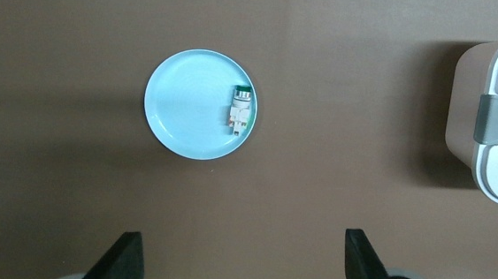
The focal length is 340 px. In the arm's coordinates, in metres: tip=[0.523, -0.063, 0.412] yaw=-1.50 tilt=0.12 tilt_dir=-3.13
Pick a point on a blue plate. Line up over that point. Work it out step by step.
Blue plate: at (188, 95)
Going straight down, the gripper lands at: (262, 94)
Gap right in the image: about -0.123 m
Gap up in the image: about 0.001 m
Image right, in the arm's axes = (cos(yaw), sin(yaw)) = (cos(-1.50), sin(-1.50)) = (0.071, -0.997)
Image up, in the arm's axes = (-sin(yaw), cos(yaw)) = (0.997, 0.071)
Move = gap right * image right + gap up * image up = -0.123 * (0.071, -0.997) + 0.001 * (0.997, 0.071) = (-0.008, 0.123) m
Target = tip + move = (0.523, -0.063) + (-0.008, 0.123) = (0.515, 0.060) m
Length of the move = sqrt((-0.008)^2 + 0.123^2) = 0.123 m
Already lined up (within 0.02 m)? 0.123 >= 0.02, so no
